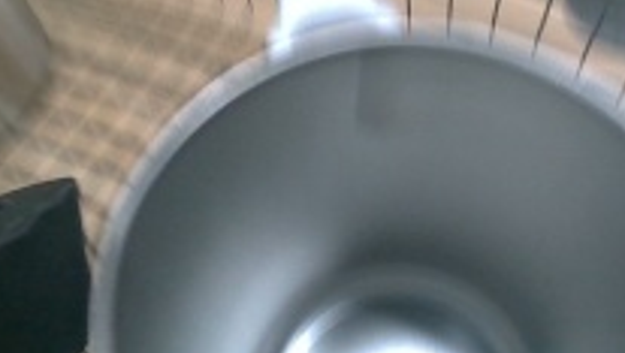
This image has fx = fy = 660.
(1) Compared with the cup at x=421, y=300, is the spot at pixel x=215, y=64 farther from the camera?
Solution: Yes.
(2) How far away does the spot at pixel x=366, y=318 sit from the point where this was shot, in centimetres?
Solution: Approximately 12.3 cm.
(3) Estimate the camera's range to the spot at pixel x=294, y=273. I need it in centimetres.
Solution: Maybe 11.4 cm.
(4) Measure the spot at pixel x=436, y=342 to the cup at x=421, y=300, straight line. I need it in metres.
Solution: I'd say 0.008 m.
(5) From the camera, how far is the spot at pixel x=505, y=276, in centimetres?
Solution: About 11.0 cm.
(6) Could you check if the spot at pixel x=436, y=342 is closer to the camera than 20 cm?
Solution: Yes.
